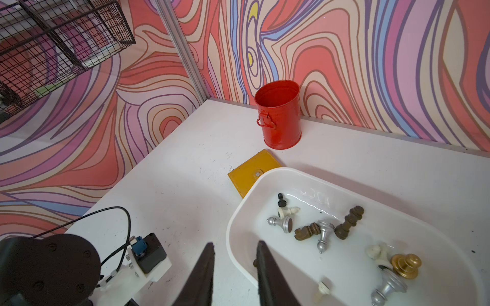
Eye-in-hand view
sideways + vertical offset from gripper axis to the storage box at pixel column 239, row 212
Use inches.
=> 0.1 inches to the right and 4.6 inches down
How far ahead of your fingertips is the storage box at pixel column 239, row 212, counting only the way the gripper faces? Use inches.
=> around 5.8 inches
